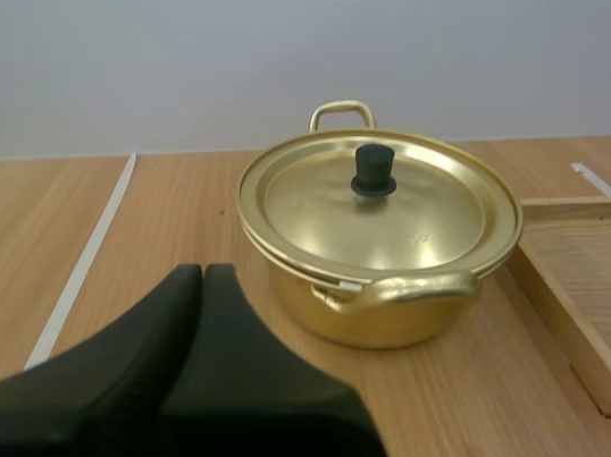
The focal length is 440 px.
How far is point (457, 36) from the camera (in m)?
0.423
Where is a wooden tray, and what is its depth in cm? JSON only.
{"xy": [562, 261], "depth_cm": 30.6}
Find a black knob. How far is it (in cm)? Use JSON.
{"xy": [373, 182], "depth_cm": 26.7}
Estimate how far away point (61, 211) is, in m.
0.405
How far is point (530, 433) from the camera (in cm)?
21.7
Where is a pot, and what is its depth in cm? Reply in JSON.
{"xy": [381, 228], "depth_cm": 24.5}
